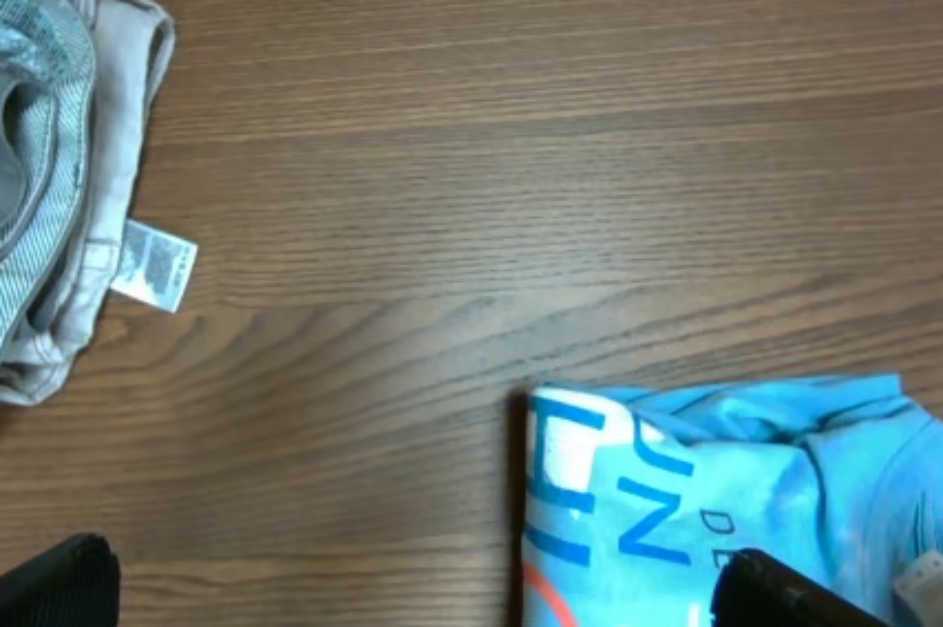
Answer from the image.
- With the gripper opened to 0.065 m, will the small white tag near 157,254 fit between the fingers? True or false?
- true
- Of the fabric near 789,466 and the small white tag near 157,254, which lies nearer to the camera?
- The fabric is in front.
